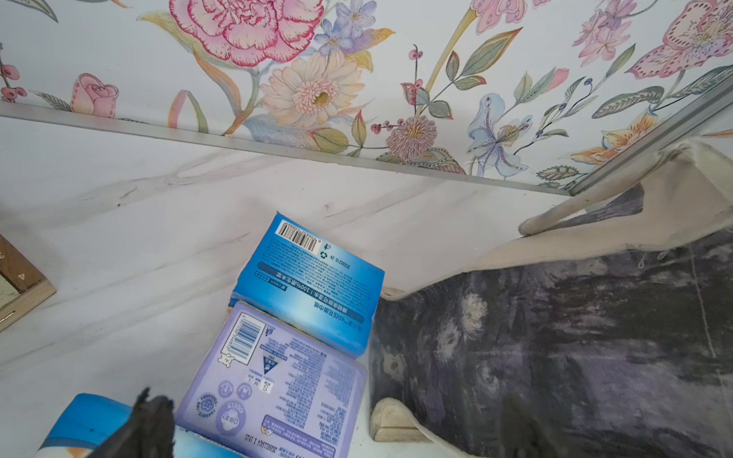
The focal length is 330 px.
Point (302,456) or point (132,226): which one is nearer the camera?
Point (302,456)

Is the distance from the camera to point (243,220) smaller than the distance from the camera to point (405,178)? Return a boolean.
True

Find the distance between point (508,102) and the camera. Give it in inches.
Approx. 22 inches

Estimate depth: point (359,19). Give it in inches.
Approx. 15 inches

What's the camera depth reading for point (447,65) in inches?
Approx. 19 inches

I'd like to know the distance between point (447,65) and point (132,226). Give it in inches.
Approx. 17 inches

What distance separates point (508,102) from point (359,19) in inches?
Approx. 12 inches

